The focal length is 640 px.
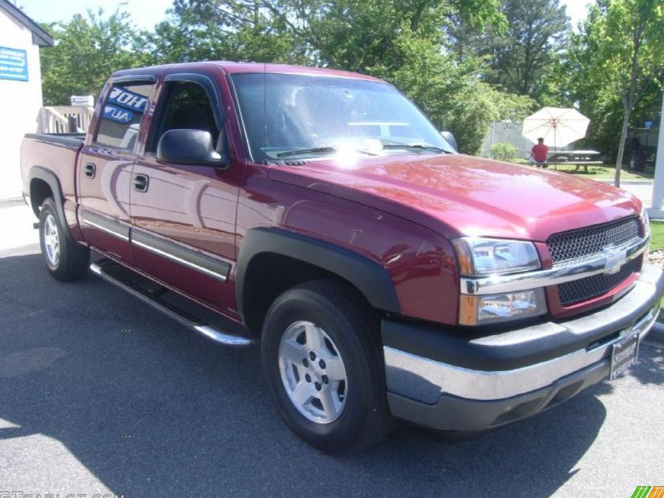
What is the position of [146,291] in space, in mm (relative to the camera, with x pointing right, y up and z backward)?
(-1358, -313, -4699)

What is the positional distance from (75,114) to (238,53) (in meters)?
9.71

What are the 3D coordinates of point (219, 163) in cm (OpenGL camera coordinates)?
(-63, 48, -360)

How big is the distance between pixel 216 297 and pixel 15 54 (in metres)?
10.9

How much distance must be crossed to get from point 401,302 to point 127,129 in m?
3.06

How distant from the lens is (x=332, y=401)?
10.3 feet

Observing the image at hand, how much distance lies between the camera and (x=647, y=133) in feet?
67.8

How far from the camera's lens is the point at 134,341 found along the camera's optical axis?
15.6ft

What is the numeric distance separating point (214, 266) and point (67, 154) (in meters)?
2.62

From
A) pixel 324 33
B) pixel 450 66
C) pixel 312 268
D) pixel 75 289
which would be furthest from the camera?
pixel 324 33

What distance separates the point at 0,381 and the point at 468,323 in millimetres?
3060

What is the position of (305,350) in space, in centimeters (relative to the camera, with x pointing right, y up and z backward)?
(-13, -52, -325)

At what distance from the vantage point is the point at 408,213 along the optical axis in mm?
2725

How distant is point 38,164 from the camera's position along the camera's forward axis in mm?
6217

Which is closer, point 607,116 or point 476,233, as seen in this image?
point 476,233

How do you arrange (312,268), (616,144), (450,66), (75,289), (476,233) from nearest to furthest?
1. (476,233)
2. (312,268)
3. (75,289)
4. (450,66)
5. (616,144)

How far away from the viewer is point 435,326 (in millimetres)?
2650

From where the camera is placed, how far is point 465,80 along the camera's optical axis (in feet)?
52.9

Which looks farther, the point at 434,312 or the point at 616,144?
the point at 616,144

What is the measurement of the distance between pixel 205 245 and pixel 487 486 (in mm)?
2047

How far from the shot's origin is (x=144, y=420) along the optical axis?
3.56 metres

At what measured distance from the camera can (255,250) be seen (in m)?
3.37

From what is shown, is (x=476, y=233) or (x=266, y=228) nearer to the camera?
(x=476, y=233)
